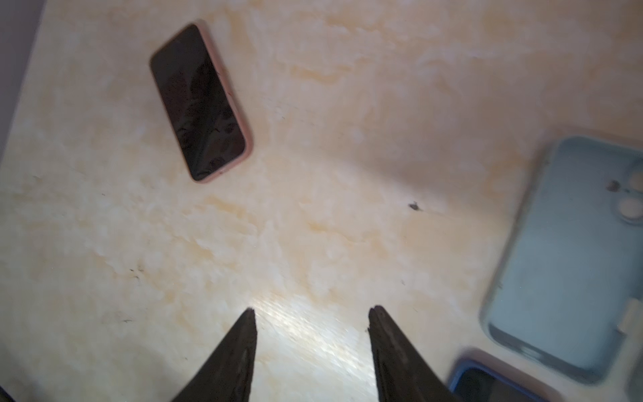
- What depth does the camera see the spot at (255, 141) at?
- ~22.6 cm
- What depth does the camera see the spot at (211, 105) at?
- ~22.9 cm
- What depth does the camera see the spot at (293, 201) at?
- ~21.2 cm
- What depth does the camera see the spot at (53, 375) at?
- ~28.4 cm
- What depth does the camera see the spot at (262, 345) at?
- ~21.5 cm
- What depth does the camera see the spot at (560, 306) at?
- ~15.8 cm
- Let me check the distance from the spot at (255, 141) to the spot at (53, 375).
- ~38.2 cm
